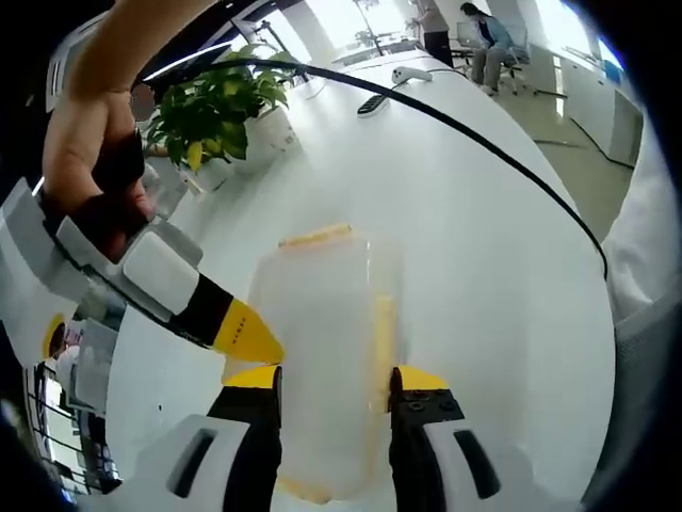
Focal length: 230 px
Would the potted plant at (x=213, y=107) be more than 600 millimetres from the camera in this shot? Yes or no? -> no
Check if point (x=204, y=176) is closer to camera than point (x=297, y=376). Yes or no? -> no
I'm trying to figure out if the white worktop at (x=481, y=245) or point (x=374, y=162) is closer to the camera. Which? Reply in plain English. -> Going with the white worktop at (x=481, y=245).
Please report the distance between the lens and point (x=507, y=259). Reply in plain English. -> About 159 millimetres from the camera.
Which is further off, point (x=438, y=369) or point (x=144, y=256)? Reply in plain English. -> Point (x=438, y=369) is more distant.
Tell me the distance between the potted plant at (x=213, y=107) and point (x=374, y=162). Reply in plain English. -> Straight line: 348 millimetres.
Tell me the distance from the camera to point (x=262, y=96). Reply in plain English. -> Roughly 376 millimetres.
